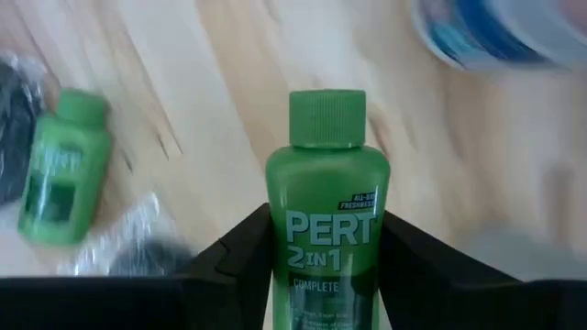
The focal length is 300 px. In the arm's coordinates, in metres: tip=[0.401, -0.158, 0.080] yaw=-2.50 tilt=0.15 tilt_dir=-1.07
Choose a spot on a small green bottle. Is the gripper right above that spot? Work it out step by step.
Small green bottle: at (327, 243)
Spot straight below the gripper: (322, 217)
Error right in the picture: about -0.002 m
Error up in the picture: about 0.005 m, ignoring height (the point only appears below the landing spot because of the viewpoint)
Picture right, in the arm's axes = (cos(yaw), sin(yaw)) = (cos(-2.50), sin(-2.50)) = (-0.801, -0.598)
Picture up, in the arm's axes = (-sin(yaw), cos(yaw)) = (0.598, -0.801)
Move = error right * picture right + error up * picture up = -0.002 * (-0.801, -0.598) + 0.005 * (0.598, -0.801) = (0.005, -0.003) m
Goal = tip + move = (0.401, -0.158) + (0.005, -0.003) = (0.406, -0.161) m
Length of the move = sqrt(0.005^2 + (-0.003)^2) = 0.006 m
Lined up (within 0.02 m)? 0.006 < 0.02, so yes
